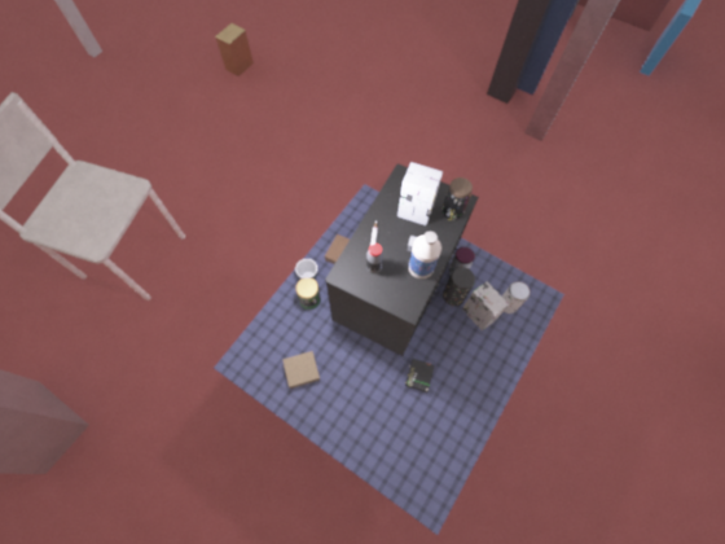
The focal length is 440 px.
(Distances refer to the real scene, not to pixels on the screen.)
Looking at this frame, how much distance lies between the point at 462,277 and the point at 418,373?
0.330 meters

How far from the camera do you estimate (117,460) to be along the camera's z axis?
188.1 cm

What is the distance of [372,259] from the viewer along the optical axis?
3.689 ft

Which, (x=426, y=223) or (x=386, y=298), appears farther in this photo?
(x=426, y=223)

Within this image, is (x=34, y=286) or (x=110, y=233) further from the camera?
(x=34, y=286)

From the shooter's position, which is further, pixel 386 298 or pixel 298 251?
pixel 298 251

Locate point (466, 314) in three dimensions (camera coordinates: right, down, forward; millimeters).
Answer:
(354, 143, 1482)

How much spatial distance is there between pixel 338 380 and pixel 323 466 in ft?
2.364

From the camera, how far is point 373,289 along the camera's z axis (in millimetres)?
1171

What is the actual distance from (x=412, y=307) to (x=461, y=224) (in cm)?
29.8

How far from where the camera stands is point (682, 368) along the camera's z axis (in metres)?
2.096

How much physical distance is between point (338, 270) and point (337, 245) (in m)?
0.369

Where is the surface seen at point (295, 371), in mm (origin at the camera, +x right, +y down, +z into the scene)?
(-208, 311, 1359)

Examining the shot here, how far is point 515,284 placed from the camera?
1.399 meters

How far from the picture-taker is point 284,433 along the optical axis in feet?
6.369

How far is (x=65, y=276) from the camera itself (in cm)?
226.2

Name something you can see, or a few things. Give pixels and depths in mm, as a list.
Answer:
- jar (458, 286): 1362 mm
- box (484, 306): 1344 mm
- can (308, 293): 1389 mm

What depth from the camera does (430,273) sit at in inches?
46.35
